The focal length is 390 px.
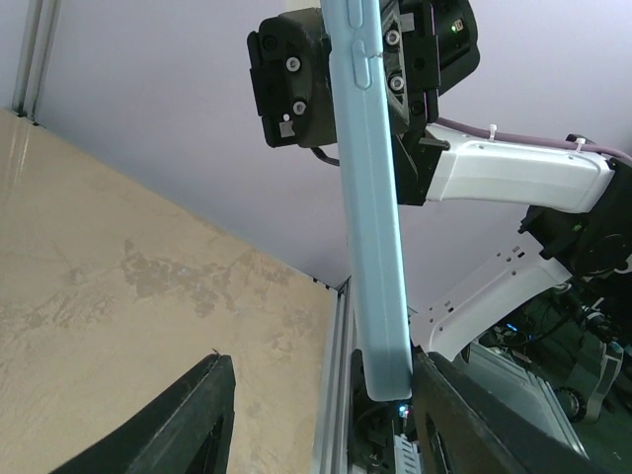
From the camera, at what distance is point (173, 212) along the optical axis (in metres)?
0.698

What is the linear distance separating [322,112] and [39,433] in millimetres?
381

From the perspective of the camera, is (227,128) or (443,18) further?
(227,128)

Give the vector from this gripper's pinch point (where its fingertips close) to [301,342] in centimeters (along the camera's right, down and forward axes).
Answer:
(-2.6, 13.2, 52.2)

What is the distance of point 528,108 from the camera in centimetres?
65.6

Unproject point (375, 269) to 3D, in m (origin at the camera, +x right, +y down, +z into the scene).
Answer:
(0.014, 0.007, 0.094)

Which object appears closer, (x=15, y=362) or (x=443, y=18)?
(x=443, y=18)

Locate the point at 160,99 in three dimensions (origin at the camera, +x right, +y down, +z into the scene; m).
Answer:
(-0.289, -0.256, 0.707)

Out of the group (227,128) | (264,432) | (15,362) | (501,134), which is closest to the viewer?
(501,134)

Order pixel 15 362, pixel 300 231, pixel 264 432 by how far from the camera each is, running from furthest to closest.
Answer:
1. pixel 300 231
2. pixel 264 432
3. pixel 15 362

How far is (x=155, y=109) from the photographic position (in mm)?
716

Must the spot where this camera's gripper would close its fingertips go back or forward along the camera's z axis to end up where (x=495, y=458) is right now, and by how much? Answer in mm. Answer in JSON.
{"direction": "back", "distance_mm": 39}

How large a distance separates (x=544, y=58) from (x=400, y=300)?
69.7 centimetres

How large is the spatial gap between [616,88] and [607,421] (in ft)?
9.487

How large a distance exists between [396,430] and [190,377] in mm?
581

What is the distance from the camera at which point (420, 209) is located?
2.534 ft

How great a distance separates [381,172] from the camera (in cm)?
9.3

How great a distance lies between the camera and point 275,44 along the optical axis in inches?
7.82

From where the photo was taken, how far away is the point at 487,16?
1.954 ft

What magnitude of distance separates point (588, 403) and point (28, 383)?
1.977 meters

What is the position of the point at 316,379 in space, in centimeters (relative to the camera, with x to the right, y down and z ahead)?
(-0.1, 21.0, 57.2)

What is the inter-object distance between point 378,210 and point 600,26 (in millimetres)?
725

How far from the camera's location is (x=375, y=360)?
0.096 meters

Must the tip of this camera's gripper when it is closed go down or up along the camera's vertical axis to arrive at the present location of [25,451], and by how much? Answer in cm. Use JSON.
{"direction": "down", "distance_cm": 14.9}

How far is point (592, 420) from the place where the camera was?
1635 millimetres

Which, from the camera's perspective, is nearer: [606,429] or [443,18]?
[443,18]

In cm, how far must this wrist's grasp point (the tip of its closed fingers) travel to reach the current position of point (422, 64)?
18.7
